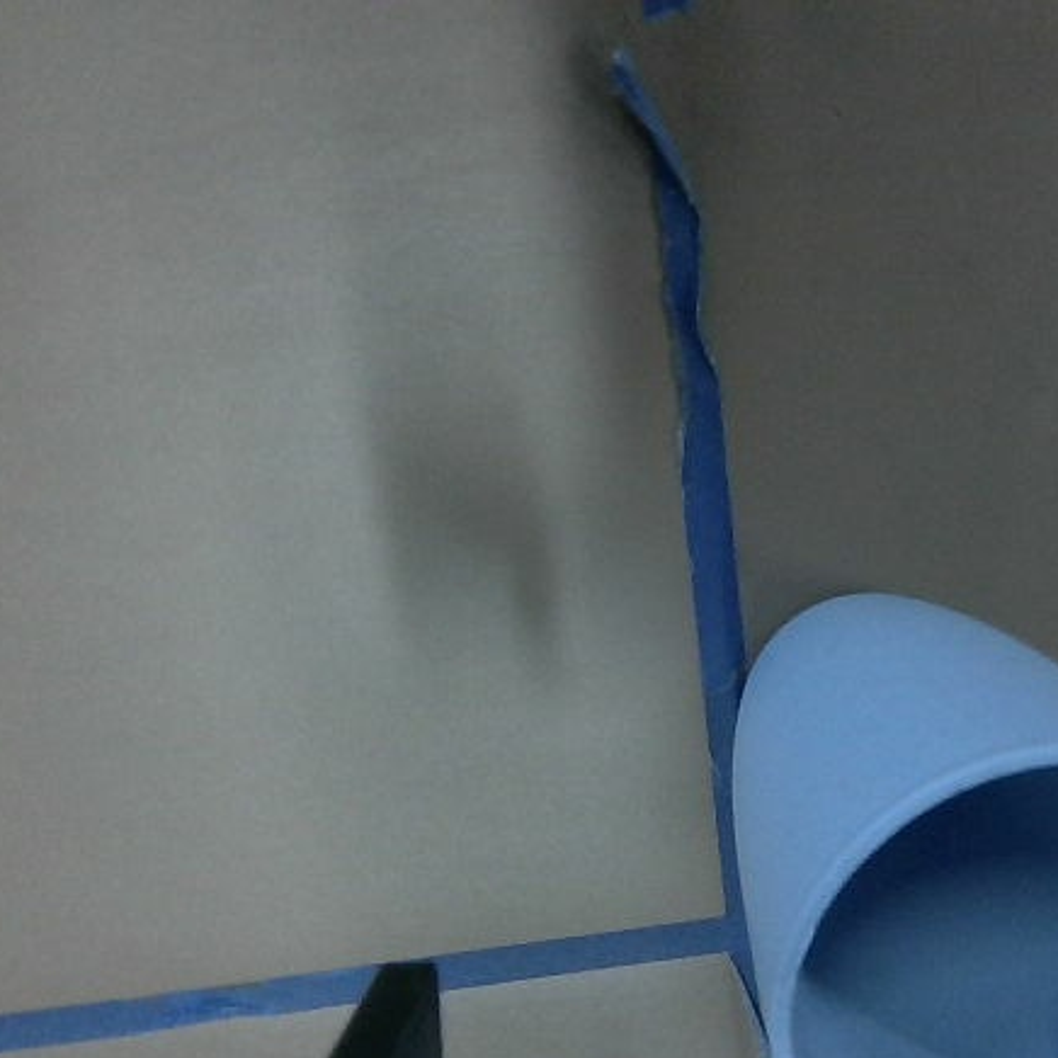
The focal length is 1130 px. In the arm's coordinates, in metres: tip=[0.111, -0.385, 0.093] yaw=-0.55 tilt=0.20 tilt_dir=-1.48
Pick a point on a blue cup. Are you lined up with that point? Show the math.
Blue cup: pixel (901, 957)
Where the gripper would land: (775, 990)
Gap right in the image ≈ 0.035 m
Gap up in the image ≈ -0.034 m (as if seen from straight overhead; perspective puts the point's pixel above the landing spot)
Image right, in the arm's axes = (cos(yaw), sin(yaw)) = (cos(-0.55), sin(-0.55)) = (0.853, -0.523)
Image up, in the arm's axes = (-sin(yaw), cos(yaw)) = (0.523, 0.853)
Move = gap right × image right + gap up × image up = 0.035 × (0.853, -0.523) + (-0.034) × (0.523, 0.853) = (0.012, -0.047) m
Target = tip + move = (0.111, -0.385) + (0.012, -0.047) = (0.123, -0.432) m
Distance to move = √(0.012² + (-0.047)²) = 0.049 m
Lined up (within 0.02 m)? 0.049 ≥ 0.02, so no
